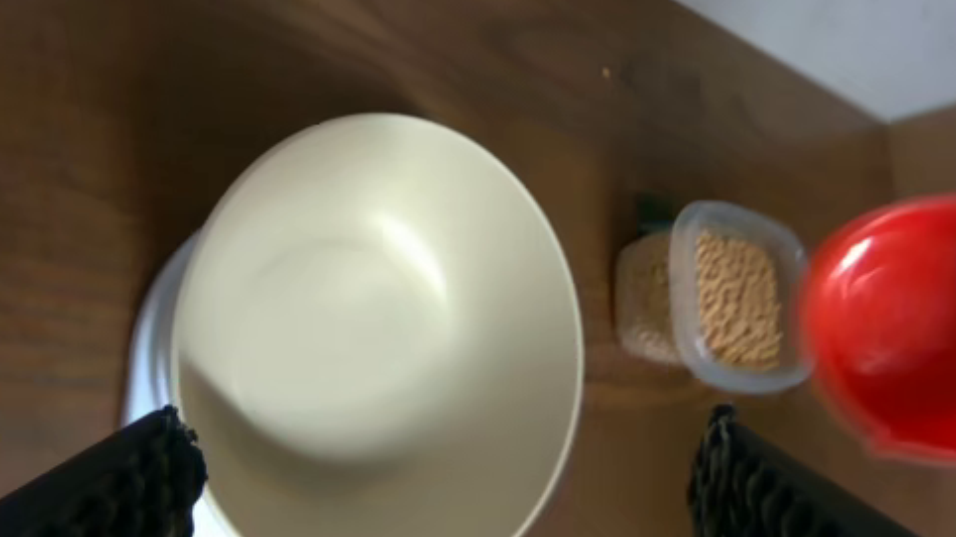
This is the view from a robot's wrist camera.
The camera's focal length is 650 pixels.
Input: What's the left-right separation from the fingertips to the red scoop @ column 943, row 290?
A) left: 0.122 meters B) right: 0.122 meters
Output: B
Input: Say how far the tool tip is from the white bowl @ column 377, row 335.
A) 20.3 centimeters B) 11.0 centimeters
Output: A
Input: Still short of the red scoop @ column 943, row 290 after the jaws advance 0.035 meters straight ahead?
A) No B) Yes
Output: B
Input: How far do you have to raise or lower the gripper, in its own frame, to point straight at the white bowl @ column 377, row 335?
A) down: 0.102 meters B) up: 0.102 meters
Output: A
